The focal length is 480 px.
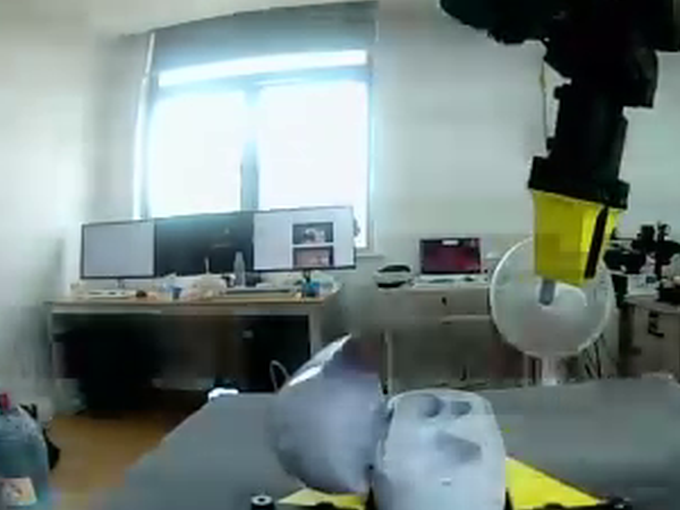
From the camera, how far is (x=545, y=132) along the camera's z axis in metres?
2.557

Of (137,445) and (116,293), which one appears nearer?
(137,445)

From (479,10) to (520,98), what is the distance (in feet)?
8.913

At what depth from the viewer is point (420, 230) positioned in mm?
2693

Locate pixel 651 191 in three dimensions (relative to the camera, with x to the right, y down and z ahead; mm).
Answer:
(1822, -407, 2378)

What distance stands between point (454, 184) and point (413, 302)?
74.1 cm

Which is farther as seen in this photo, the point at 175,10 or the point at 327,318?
the point at 175,10

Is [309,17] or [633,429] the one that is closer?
[633,429]

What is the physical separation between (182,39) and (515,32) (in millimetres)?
3380

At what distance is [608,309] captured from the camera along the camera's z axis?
3.544 ft

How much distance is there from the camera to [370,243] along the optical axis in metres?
2.750

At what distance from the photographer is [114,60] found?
3033 millimetres

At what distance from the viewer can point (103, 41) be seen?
9.475 feet

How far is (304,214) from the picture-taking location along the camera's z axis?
8.377ft

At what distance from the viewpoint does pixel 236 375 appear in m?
2.734

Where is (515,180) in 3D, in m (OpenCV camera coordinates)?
(0.996, -0.441, 2.589)

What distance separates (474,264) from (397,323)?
0.508m

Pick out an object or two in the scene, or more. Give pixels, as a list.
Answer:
- case (434,497)
